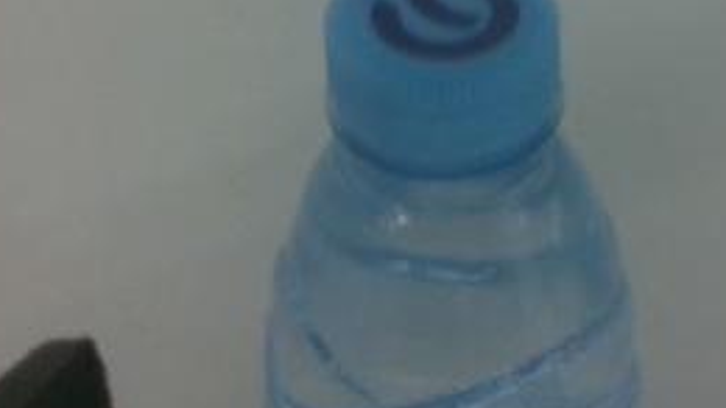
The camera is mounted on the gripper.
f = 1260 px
Prompt: In terms of distance to the camera, which is greater: the spot at pixel 23,227 or the spot at pixel 18,71?
Response: the spot at pixel 18,71

Prompt: In terms of distance to the camera, which is greater: the spot at pixel 654,124 or the spot at pixel 129,1?
Response: the spot at pixel 129,1

Prompt: How far is the spot at pixel 716,115 from me, looking through this camera?
Response: 39.9 cm

Prompt: Tell me the distance from the viewpoint to the spot at pixel 115,183.
Response: 39.8 cm

Prompt: Please determine how far apart the spot at pixel 18,71 and the spot at pixel 654,124 are.
Response: 21.8 cm

